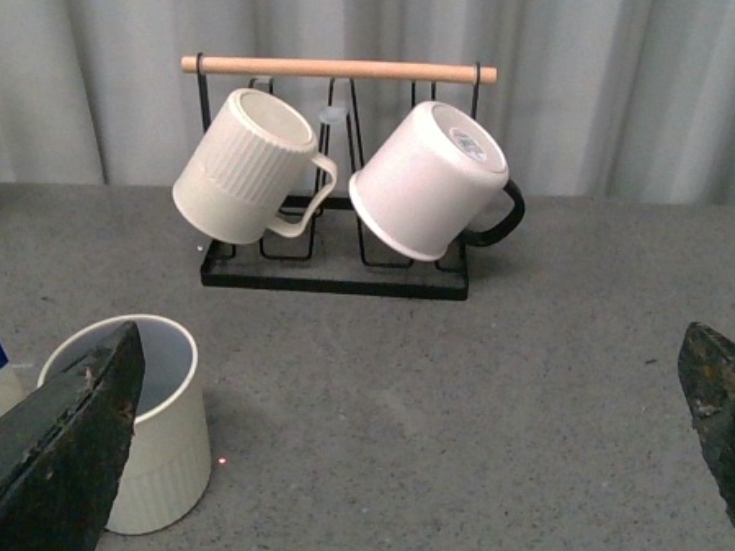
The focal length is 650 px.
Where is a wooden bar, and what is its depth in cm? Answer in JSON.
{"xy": [244, 66], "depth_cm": 52.1}
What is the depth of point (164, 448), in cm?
33.1
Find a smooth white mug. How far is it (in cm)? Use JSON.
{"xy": [165, 478], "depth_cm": 34.2}
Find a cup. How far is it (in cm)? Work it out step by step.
Pixel: (255, 151)
Edges: (220, 239), (299, 113)
Size in the image = √((299 - 220)² + (239 - 113)²) = 149 px
Real size ≈ 11.5 cm
Depth = focal length × real size / size in the image = 650 × 11.5 / 149 = 50.2 cm
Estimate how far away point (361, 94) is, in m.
0.567
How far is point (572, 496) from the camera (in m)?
0.383
